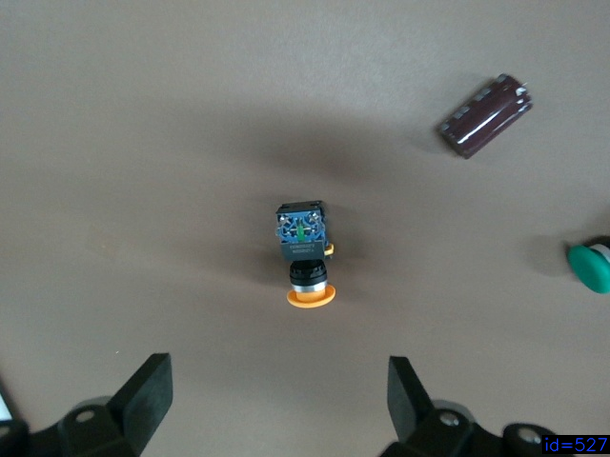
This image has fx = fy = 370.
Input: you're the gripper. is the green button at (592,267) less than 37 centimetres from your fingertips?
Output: yes
